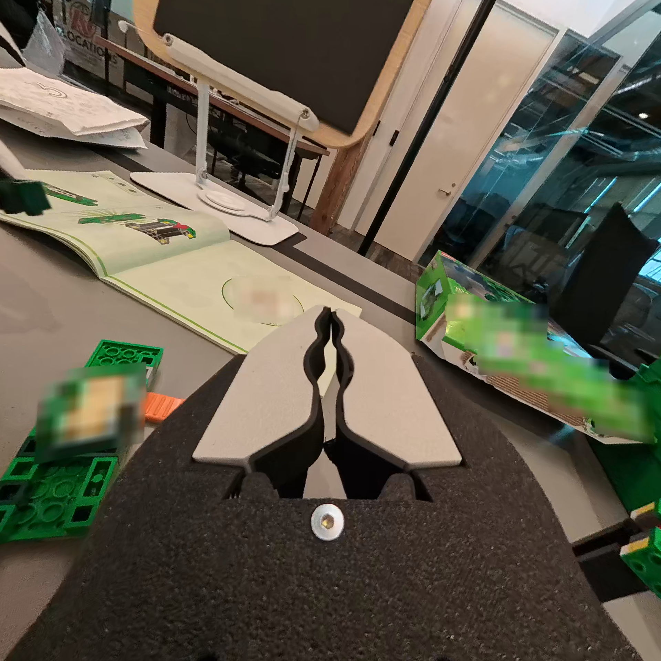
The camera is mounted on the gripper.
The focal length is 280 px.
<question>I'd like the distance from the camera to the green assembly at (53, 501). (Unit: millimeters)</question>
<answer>about 106 millimeters</answer>
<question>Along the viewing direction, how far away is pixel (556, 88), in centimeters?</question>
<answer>about 280.9 centimeters</answer>
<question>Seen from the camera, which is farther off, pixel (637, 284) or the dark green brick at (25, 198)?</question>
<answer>pixel (637, 284)</answer>
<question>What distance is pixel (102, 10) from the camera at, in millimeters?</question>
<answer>about 2409 millimeters</answer>
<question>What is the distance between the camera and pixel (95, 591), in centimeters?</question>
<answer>about 4.4 centimeters</answer>
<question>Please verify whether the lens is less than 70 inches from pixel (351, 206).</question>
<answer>no</answer>
